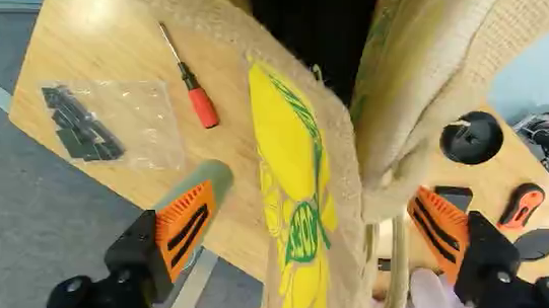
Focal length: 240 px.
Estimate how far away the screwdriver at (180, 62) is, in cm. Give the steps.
Real size ~ 17.6 cm
Edges: (160, 22), (213, 126)
Size in the image = sqrt((213 - 160)**2 + (126 - 22)**2) = 117 px
Distance from the camera = focal length * real size / size in the image = 240 * 17.6 / 117 = 36.1 cm
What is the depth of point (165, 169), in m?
0.471
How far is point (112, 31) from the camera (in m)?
0.376
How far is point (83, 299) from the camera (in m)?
0.096
